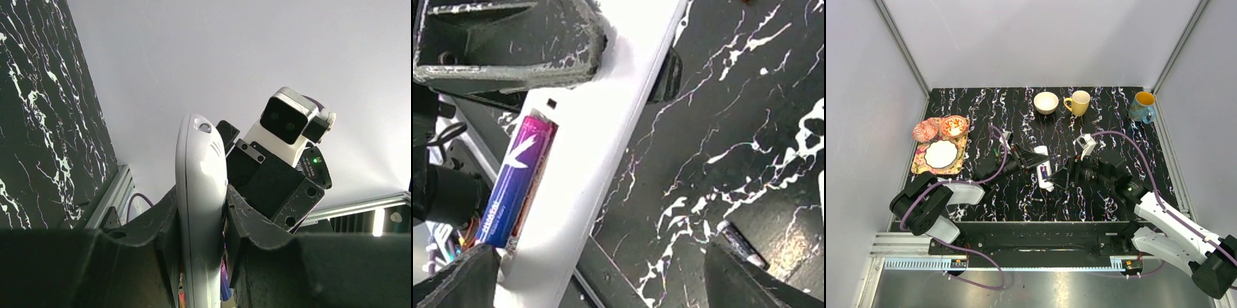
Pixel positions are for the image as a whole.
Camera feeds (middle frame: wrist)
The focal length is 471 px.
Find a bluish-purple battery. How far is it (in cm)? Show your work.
Position in the image: (514, 180)
Endpoints: (498, 174), (529, 188)
Span in pixels = sqrt((529 - 498)**2 + (188 - 174)**2) = 34 px
Physical span ~ 1.1 cm
Distance = focal length * physical span / span in pixels = 471 * 1.1 / 34 = 15.2 cm
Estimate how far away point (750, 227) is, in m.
0.33
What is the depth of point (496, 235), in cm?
14.8
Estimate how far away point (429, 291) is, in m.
0.10
